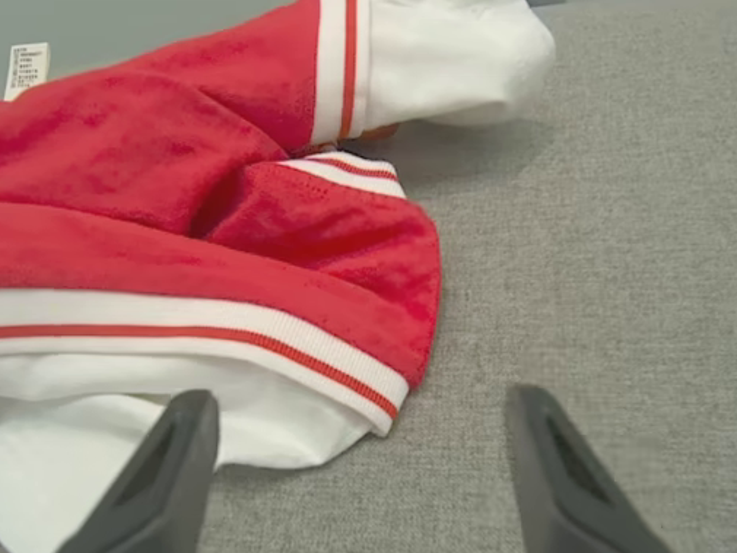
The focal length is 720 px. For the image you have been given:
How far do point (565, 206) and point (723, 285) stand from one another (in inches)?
2.23

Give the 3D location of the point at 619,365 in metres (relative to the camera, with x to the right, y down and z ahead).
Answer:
(0.067, 0.024, 0.194)

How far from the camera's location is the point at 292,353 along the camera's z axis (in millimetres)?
184

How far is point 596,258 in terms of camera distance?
225mm

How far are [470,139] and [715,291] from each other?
0.368ft

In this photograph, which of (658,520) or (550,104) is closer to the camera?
(658,520)

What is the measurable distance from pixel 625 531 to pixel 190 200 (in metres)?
0.167

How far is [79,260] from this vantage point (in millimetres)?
200

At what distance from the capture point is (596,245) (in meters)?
0.229

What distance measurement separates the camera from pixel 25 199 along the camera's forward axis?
0.217 meters

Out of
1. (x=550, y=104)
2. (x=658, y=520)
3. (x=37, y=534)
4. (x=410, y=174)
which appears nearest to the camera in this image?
(x=658, y=520)

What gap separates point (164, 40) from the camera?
814 millimetres

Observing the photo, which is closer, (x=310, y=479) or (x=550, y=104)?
(x=310, y=479)

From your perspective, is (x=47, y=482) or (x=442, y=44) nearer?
(x=47, y=482)

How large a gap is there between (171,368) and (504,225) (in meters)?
0.118

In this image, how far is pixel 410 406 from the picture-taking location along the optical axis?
195 mm

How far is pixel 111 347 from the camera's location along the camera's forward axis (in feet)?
0.640

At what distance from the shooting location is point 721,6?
14.01 inches

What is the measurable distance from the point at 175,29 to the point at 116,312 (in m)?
0.680

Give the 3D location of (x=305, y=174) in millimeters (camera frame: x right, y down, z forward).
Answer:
(-19, -31, 223)

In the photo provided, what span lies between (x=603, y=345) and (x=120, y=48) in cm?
76.6

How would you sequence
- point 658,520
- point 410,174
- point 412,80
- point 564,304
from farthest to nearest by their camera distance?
point 410,174 → point 412,80 → point 564,304 → point 658,520

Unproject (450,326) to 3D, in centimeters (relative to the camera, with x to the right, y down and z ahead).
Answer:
(2.4, 1.5, 21.3)
